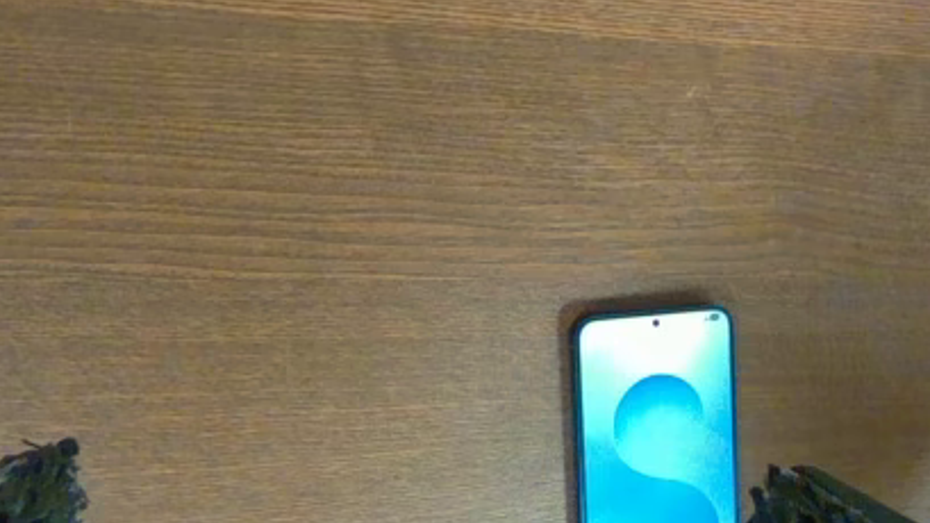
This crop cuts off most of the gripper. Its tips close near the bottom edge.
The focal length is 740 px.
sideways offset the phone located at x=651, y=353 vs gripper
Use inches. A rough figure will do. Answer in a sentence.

The left/right gap between the gripper fingers and the phone located at x=651, y=353 measures 4 in to the right.

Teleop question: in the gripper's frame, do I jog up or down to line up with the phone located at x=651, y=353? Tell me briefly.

Go down.

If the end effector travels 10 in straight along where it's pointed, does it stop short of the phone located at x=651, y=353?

No

